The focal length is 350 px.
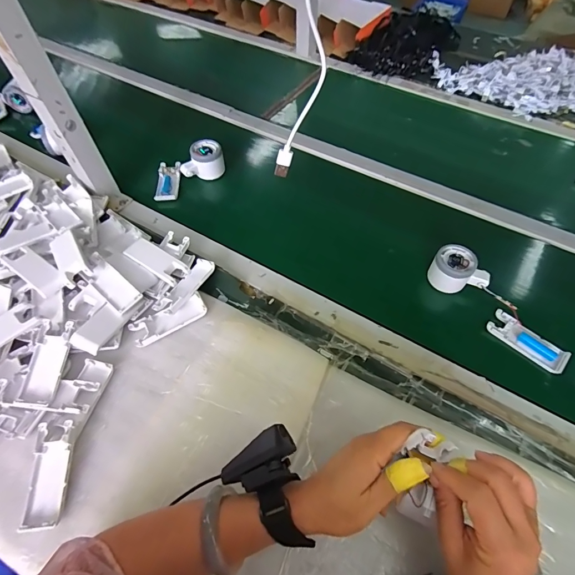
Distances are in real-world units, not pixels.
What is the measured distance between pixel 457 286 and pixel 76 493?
1.820 feet

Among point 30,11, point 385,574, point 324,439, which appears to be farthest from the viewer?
point 30,11

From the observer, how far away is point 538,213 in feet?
2.33

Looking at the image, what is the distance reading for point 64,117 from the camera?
52.7cm

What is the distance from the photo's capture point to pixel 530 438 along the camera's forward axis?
408mm

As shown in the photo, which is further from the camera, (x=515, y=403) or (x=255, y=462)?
(x=515, y=403)

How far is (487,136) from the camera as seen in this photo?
764mm

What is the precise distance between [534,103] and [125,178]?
92.9 centimetres

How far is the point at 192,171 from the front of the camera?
2.195 feet

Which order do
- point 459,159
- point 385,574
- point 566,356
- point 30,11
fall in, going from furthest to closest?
point 30,11 → point 459,159 → point 566,356 → point 385,574

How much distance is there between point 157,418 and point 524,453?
43.9cm

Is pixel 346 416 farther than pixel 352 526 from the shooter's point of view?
Yes

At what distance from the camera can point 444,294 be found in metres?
0.56

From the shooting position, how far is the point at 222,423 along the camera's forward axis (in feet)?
1.38

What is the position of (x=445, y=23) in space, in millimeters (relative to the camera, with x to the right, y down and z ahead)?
(459, -761, 1017)

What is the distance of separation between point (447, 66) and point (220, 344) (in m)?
0.93

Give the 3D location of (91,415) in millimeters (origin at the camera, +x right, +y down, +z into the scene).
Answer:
(-241, 159, 434)

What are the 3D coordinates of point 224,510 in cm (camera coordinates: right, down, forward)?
(-5.6, 20.0, 31.0)

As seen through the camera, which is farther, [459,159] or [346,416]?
[459,159]

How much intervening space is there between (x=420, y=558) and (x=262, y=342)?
0.29 meters

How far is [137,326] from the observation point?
49.6cm

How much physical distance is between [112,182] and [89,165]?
0.05 meters

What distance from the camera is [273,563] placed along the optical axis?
34.7 centimetres
